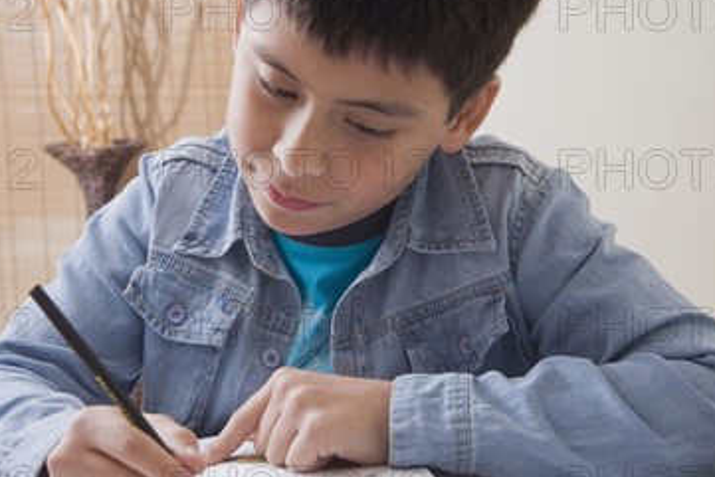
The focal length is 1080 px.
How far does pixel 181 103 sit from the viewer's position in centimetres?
247

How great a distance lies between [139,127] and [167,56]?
0.18 meters

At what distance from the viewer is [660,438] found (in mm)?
788

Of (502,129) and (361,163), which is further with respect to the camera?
(502,129)

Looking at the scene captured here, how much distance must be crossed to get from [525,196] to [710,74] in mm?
1638

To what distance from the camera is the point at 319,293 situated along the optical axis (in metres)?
1.02

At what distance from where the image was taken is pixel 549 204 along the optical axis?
1.02 metres

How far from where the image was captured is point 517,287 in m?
1.00

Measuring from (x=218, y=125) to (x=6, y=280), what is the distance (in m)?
0.63

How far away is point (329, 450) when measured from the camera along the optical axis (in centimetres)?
76

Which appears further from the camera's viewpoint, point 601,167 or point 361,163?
point 601,167

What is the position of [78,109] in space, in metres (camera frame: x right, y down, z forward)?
(-0.61, -0.28, 2.34)

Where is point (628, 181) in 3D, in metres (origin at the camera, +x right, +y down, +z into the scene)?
(0.64, -0.14, 2.55)

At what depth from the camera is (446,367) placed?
1.00 meters

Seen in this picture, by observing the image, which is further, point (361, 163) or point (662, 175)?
point (662, 175)

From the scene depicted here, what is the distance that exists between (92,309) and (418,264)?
301 mm

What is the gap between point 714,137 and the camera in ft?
8.24

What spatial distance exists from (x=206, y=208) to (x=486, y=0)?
323mm

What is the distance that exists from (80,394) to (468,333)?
1.15 ft

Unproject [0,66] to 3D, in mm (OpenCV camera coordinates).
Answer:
(-814, -393, 2453)

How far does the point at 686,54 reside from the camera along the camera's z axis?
2.50 m
